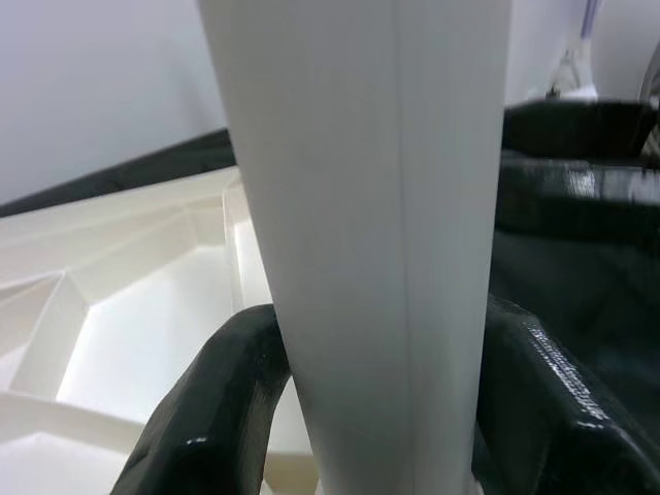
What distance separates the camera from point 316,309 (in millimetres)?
66

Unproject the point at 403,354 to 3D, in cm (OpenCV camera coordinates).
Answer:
(1.1, 1.7, 6.5)

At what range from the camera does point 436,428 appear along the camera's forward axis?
0.07 m

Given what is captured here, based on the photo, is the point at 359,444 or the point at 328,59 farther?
the point at 359,444

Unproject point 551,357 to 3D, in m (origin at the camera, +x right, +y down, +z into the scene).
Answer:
(0.033, 0.017, 0.065)

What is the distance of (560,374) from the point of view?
0.06 m

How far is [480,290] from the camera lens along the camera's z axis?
0.07 m

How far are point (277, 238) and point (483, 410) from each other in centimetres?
5.1

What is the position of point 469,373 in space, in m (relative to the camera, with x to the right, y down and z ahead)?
(0.024, 0.022, 0.073)

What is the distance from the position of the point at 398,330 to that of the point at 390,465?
0.110 ft

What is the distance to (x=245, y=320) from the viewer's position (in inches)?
3.11

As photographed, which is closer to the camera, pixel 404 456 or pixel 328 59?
pixel 328 59

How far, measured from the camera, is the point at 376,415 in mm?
73

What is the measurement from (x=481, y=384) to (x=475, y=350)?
11 mm

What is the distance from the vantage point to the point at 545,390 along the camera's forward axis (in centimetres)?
6.1

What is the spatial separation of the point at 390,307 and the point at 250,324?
2.9cm

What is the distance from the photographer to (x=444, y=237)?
0.06m

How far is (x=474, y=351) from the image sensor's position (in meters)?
0.07

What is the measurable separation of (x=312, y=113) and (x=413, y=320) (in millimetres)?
33

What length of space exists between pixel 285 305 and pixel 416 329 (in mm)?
22

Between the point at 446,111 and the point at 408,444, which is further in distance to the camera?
the point at 408,444
